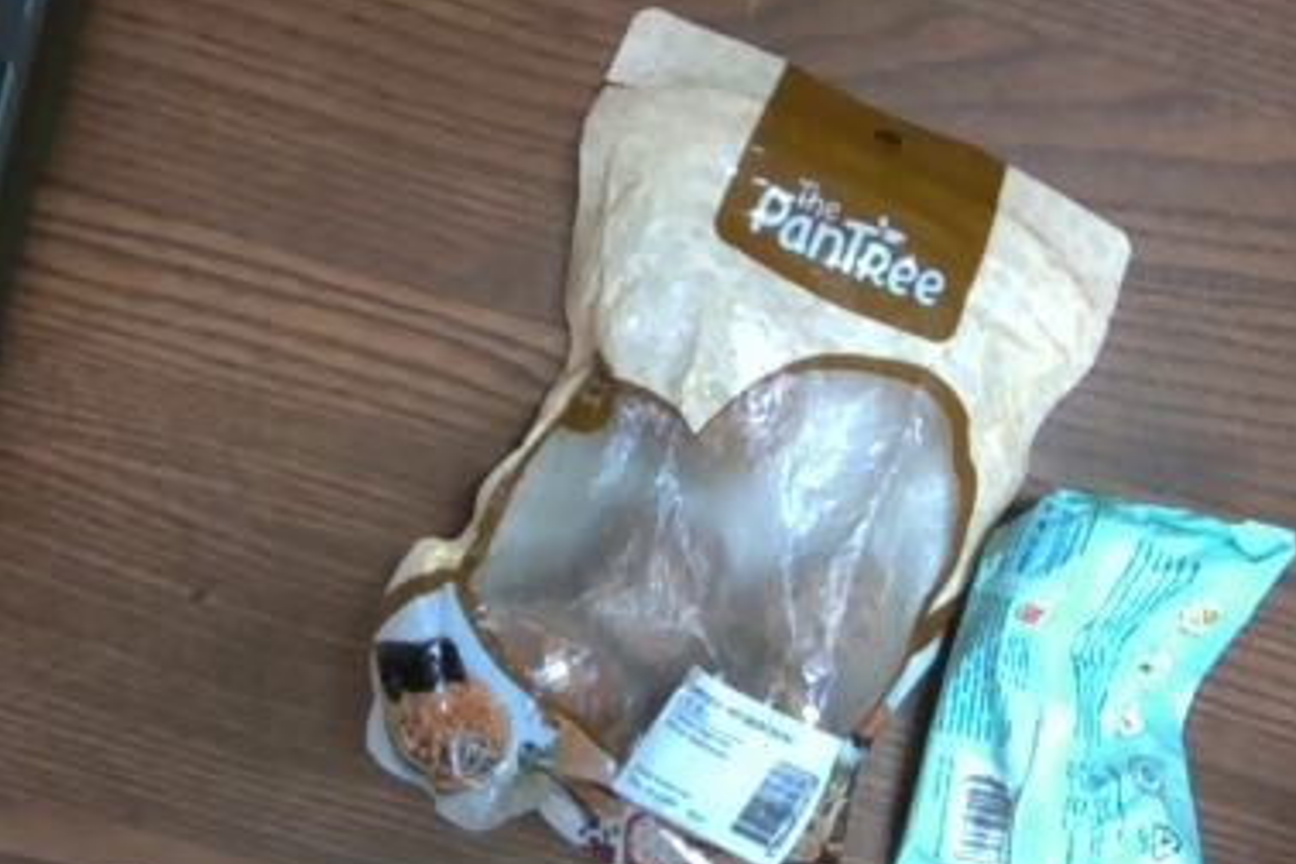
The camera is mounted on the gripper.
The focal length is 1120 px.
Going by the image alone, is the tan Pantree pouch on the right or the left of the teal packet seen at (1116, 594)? left
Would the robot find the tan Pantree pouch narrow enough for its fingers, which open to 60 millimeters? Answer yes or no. no
